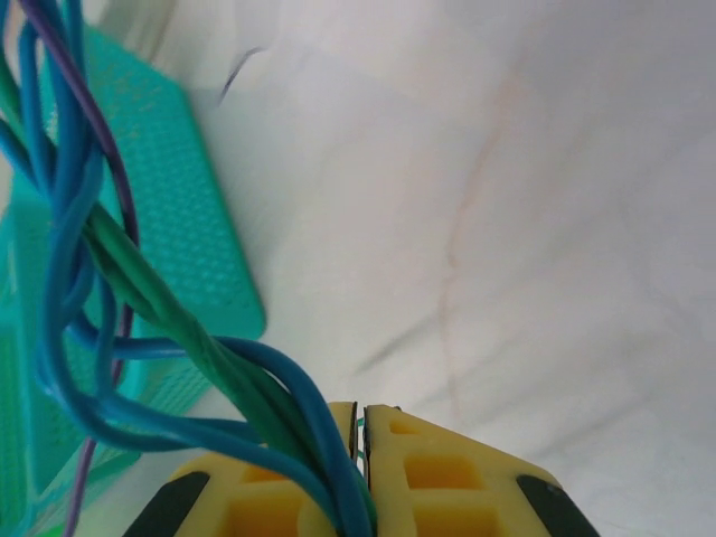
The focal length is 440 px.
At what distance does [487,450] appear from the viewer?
0.071 metres

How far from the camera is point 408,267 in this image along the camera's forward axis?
9.15 inches

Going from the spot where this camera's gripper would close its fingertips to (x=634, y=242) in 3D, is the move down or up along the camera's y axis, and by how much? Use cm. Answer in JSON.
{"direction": "up", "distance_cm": 4.3}

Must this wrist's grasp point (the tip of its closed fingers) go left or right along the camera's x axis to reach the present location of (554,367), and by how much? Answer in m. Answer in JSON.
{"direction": "right", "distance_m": 0.080}

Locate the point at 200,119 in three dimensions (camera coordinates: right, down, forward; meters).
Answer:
(-0.142, -0.137, 0.402)

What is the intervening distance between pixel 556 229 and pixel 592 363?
5.5 centimetres

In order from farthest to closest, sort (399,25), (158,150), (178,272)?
(158,150), (178,272), (399,25)

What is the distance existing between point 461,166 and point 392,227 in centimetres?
5.0

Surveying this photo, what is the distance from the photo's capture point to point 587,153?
174 millimetres

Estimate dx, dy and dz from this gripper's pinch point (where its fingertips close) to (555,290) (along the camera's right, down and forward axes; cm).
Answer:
(8.1, -2.5, 8.6)

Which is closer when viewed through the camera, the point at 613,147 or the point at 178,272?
the point at 613,147

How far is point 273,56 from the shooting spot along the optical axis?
32.6cm

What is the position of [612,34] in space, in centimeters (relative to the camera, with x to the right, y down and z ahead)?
(10.0, -9.1, 16.9)

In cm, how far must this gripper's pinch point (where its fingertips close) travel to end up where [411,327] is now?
13.8

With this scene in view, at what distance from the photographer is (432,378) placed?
0.718ft

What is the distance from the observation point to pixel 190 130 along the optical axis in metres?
0.377

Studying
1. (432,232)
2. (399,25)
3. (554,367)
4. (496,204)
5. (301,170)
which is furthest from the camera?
(301,170)

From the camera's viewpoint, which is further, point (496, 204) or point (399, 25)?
point (399, 25)

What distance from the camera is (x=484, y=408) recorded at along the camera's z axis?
0.654ft

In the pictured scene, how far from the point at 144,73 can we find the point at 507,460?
0.409 metres

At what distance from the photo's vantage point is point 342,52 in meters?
0.275

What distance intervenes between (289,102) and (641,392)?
269mm

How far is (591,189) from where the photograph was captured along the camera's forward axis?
17.2 centimetres

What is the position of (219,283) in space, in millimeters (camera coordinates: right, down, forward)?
(-90, 10, 290)

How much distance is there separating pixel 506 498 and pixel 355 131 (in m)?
0.236

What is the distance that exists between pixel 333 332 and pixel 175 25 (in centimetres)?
38.3

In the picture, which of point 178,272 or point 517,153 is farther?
point 178,272
